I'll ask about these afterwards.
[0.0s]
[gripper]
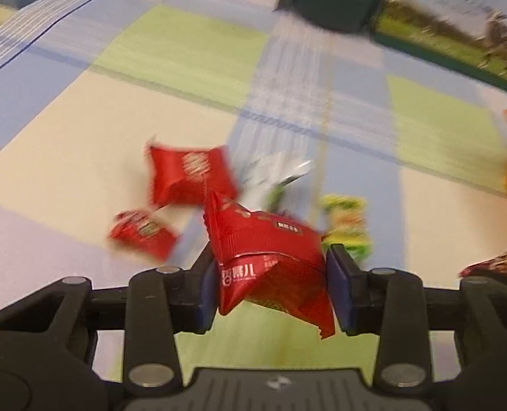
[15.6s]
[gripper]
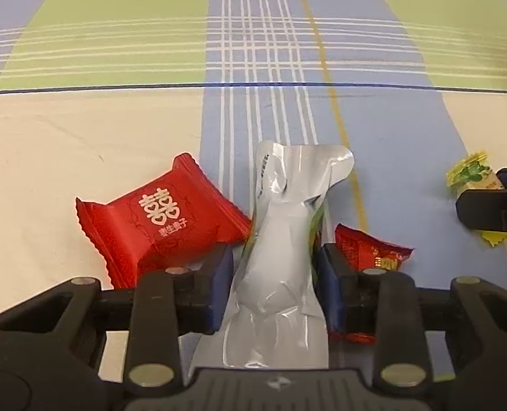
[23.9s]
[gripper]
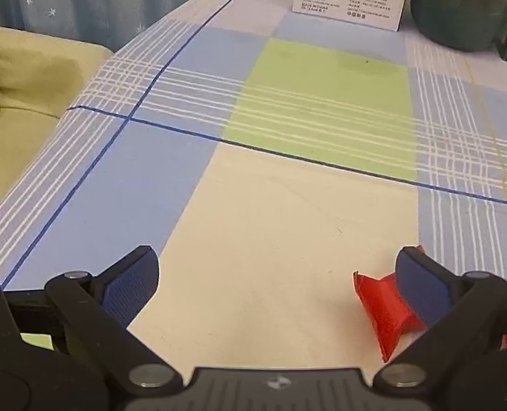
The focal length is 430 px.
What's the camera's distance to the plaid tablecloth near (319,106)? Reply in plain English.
About 35.3 centimeters from the camera.
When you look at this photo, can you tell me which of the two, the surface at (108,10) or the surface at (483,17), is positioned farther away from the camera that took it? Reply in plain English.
The surface at (108,10) sits farther back.
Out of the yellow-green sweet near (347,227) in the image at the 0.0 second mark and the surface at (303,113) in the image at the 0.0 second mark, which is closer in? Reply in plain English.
The yellow-green sweet near (347,227) in the image at the 0.0 second mark is closest.
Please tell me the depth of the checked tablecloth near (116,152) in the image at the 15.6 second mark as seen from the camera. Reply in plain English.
The depth is 21.8 centimeters.
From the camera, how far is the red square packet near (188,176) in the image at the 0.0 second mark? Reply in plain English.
26.6 centimeters.
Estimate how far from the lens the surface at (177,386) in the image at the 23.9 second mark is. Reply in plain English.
Somewhere near 6.4 centimeters.
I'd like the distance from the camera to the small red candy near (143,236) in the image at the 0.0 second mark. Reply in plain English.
Roughly 23.8 centimeters from the viewpoint.
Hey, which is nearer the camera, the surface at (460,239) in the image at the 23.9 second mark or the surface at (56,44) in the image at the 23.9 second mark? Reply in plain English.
Closer: the surface at (460,239) in the image at the 23.9 second mark
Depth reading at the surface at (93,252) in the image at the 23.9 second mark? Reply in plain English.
I'd estimate 24.4 centimeters.
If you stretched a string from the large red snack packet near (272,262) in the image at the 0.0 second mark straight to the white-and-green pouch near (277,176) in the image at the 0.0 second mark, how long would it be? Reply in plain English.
Around 15.5 centimeters.
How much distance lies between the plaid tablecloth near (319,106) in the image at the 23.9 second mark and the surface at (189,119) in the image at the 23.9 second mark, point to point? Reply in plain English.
Best guess: 10.9 centimeters.
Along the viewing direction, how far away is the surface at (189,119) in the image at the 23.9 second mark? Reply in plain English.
Roughly 33.1 centimeters from the viewpoint.
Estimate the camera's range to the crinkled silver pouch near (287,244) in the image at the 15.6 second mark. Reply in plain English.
The camera is 14.9 centimeters from the crinkled silver pouch near (287,244) in the image at the 15.6 second mark.
